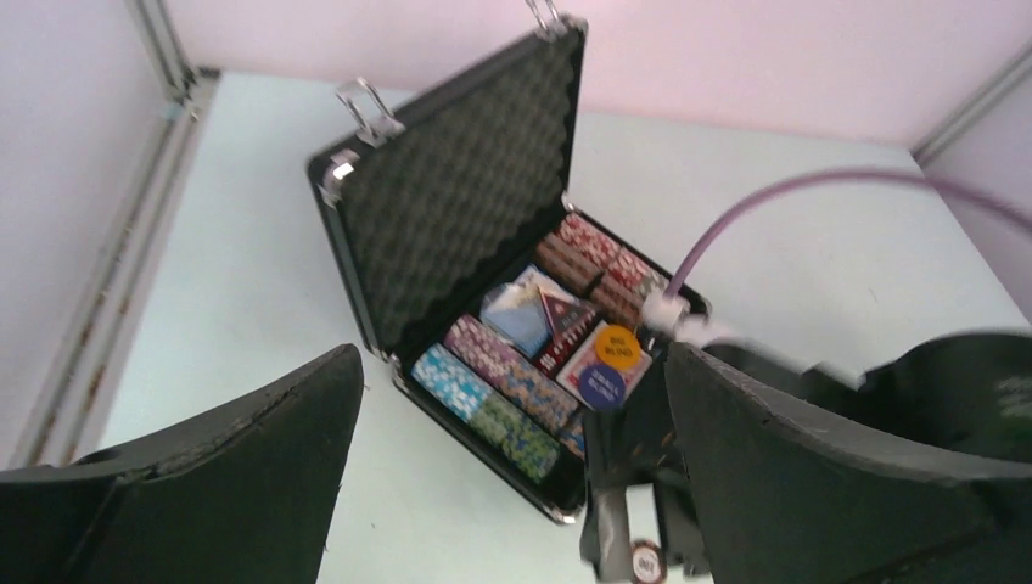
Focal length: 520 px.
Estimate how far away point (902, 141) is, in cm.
90.4
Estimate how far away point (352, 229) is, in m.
0.36
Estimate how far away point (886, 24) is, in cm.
71.4
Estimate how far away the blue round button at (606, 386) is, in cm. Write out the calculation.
True size ≈ 4.8 cm
Endpoints: (578, 386), (626, 386)
Size in the image = 626 − 578 = 48 px
Depth = focal length × true size / size in the image = 520 × 4.8 / 48 = 52.0 cm
